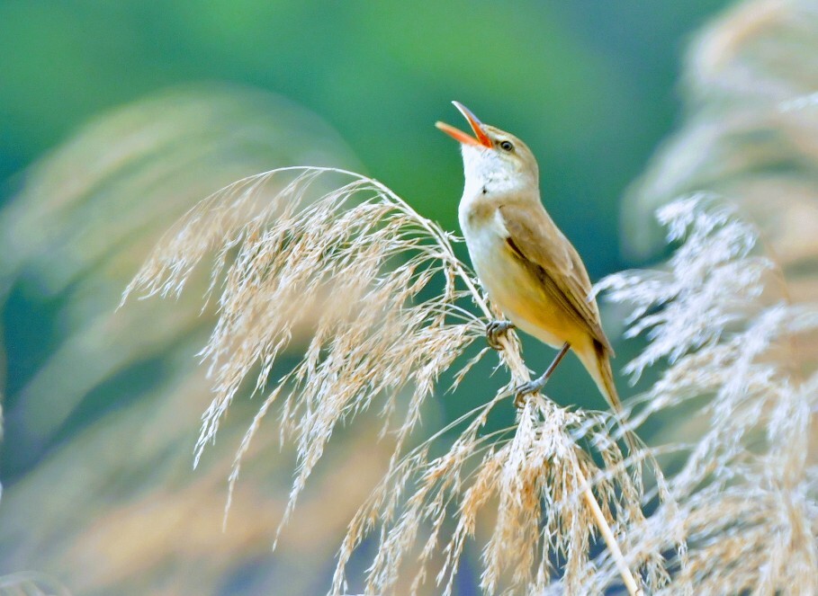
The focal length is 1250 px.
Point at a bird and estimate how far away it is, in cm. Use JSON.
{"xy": [527, 255], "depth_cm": 54.8}
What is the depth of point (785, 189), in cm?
53.8
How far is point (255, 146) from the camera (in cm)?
62.9
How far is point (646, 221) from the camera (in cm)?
61.2
